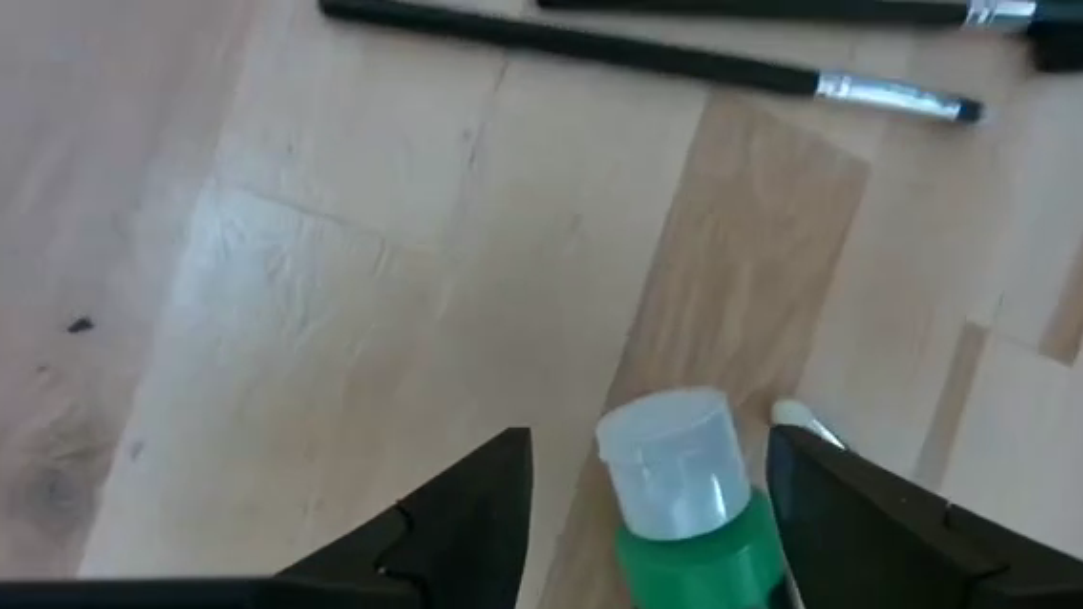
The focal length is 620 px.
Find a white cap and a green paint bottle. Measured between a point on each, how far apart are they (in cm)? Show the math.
White cap: at (669, 445), depth ≈ 11.1 cm
Green paint bottle: at (700, 550), depth ≈ 11.2 cm
Offset in the image plane ≈ 2.0 cm
Depth offset = 11.2 - 11.1 = 0.1 cm
Total distance = sqrt(offset in the image plane^2 + depth offset^2) = sqrt(2.0^2 + 0.1^2) = 2.0 cm
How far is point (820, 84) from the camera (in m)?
0.140
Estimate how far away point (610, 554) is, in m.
0.141
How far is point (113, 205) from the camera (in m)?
0.106
